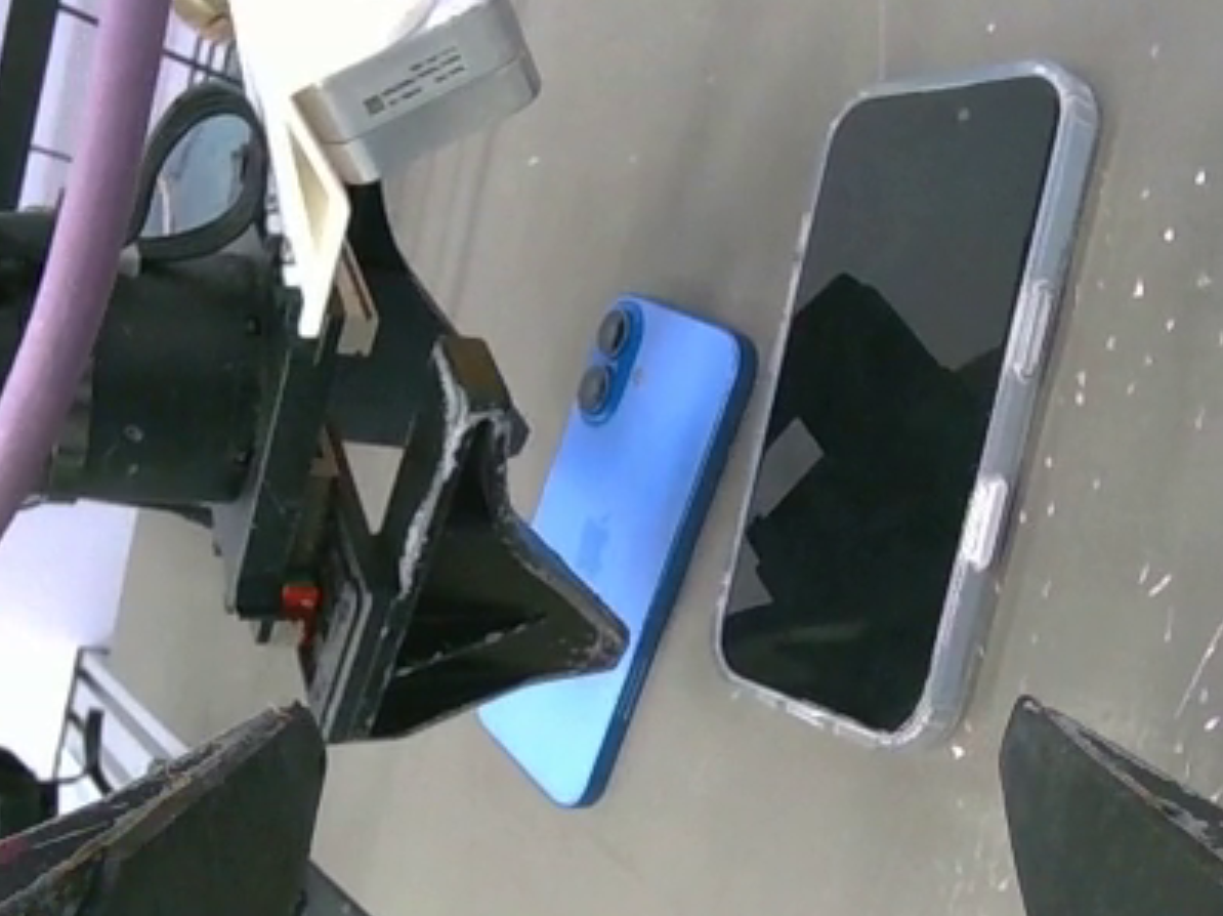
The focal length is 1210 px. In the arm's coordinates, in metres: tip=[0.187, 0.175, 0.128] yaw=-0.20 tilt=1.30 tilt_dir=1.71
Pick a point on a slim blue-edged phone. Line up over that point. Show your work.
Slim blue-edged phone: pixel (668, 379)
Spot straight below the gripper: (1154, 789)
Gap right in the image ≈ -0.129 m
Gap up in the image ≈ 0.123 m
Image right, in the arm's axes = (cos(yaw), sin(yaw)) = (cos(-0.20), sin(-0.20)) = (0.980, -0.199)
Image up, in the arm's axes = (-sin(yaw), cos(yaw)) = (0.199, 0.980)
Move = gap right · image right + gap up · image up = -0.129 · (0.980, -0.199) + 0.123 · (0.199, 0.980) = (-0.102, 0.146) m
New position = tip + move = (0.187, 0.175) + (-0.102, 0.146) = (0.085, 0.321) m
Distance to move = √((-0.102)² + 0.146²) = 0.178 m
Lined up to begin with (within 0.02 m)? 0.178 ≥ 0.02, so no
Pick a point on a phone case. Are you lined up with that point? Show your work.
Phone case: pixel (1003, 465)
Spot straight below the gripper: (1154, 789)
Gap right in the image ≈ -0.022 m
Gap up in the image ≈ 0.068 m
Image right, in the arm's axes = (cos(yaw), sin(yaw)) = (cos(-0.20), sin(-0.20)) = (0.980, -0.199)
Image up, in the arm's axes = (-sin(yaw), cos(yaw)) = (0.199, 0.980)
Move = gap right · image right + gap up · image up = -0.022 · (0.980, -0.199) + 0.068 · (0.199, 0.980) = (-0.008, 0.071) m
New position = tip + move = (0.187, 0.175) + (-0.008, 0.071) = (0.179, 0.246) m
Distance to move = √((-0.008)² + 0.071²) = 0.071 m
Lined up (within 0.02 m)? 0.071 ≥ 0.02, so no
